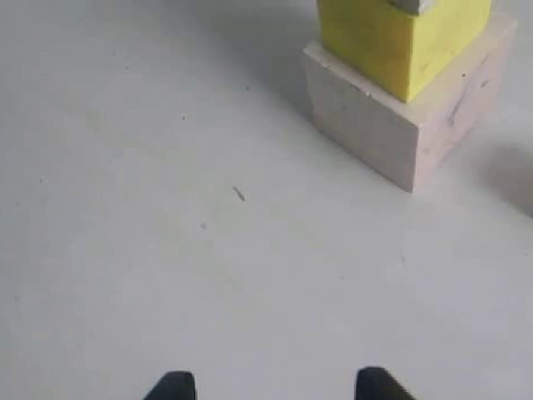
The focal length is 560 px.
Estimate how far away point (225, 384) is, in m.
0.340
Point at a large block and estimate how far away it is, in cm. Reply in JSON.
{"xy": [401, 138], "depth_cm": 30.6}
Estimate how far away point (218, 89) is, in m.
0.414
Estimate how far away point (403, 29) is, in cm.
24.5
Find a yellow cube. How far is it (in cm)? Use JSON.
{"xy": [399, 48], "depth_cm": 25.7}
